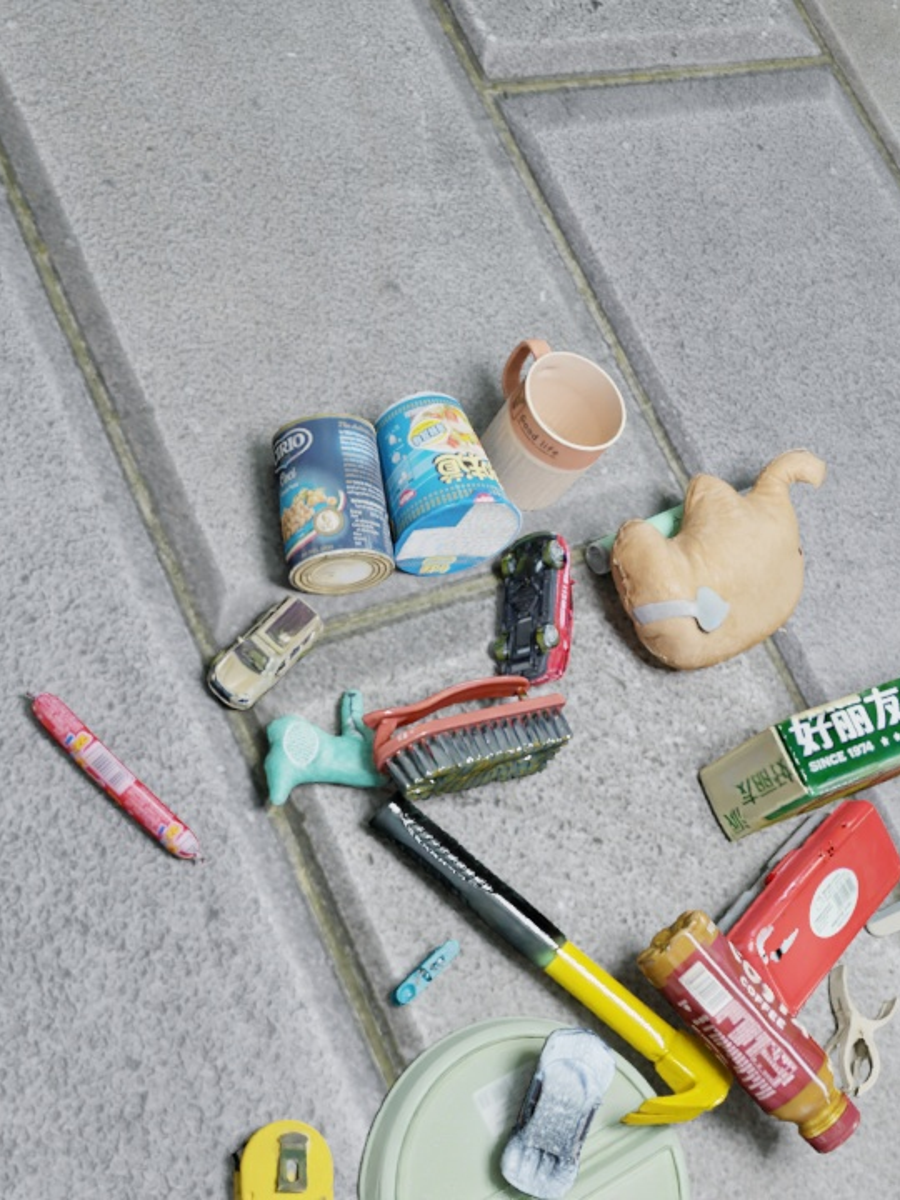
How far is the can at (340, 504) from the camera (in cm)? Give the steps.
Edges: (319, 416), (344, 594)
Physical span ≈ 12.8 cm
Span in the image = √((344 − 319)² + (594 − 416)²) = 180 px
Focal length ≈ 1530 px
Distance from the camera = focal length × physical span / span in the image = 1530 × 12.8 / 180 = 108.8 cm
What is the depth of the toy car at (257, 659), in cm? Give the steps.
Edges: (216, 698), (311, 607)
Physical span ≈ 8.9 cm
Span in the image = √((311 − 216)² + (698 − 607)²) = 132 px
Distance from the camera = focal length × physical span / span in the image = 1530 × 8.9 / 132 = 103.2 cm
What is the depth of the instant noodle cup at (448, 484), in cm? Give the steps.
Edges: (434, 392), (460, 572)
Physical span ≈ 13.4 cm
Span in the image = √((460 − 434)² + (572 − 392)²) = 182 px
Distance from the camera = focal length × physical span / span in the image = 1530 × 13.4 / 182 = 112.6 cm
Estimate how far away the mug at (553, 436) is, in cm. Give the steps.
Edges: (607, 373), (499, 481)
Physical span ≈ 11.8 cm
Span in the image = √((607 − 499)² + (481 − 373)²) = 153 px
Distance from the camera = focal length × physical span / span in the image = 1530 × 11.8 / 153 = 118.0 cm
